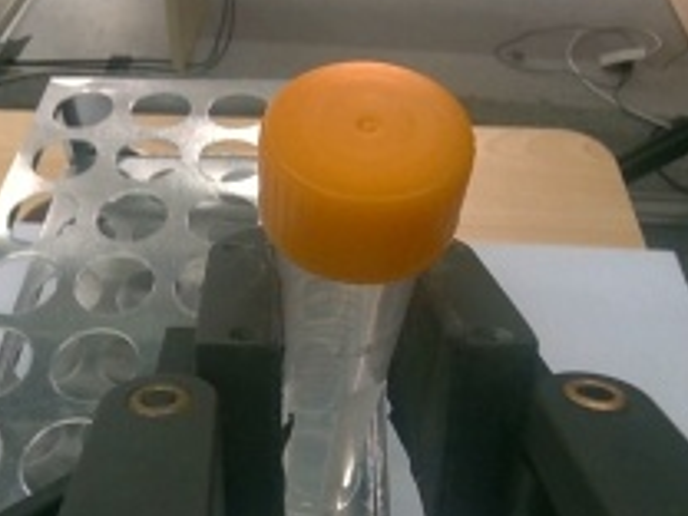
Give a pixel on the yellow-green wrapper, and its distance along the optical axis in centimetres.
no yellow-green wrapper in this image
Tell me how far into the scene the tube sits, measured from the camera. Round it.
approx. 9cm
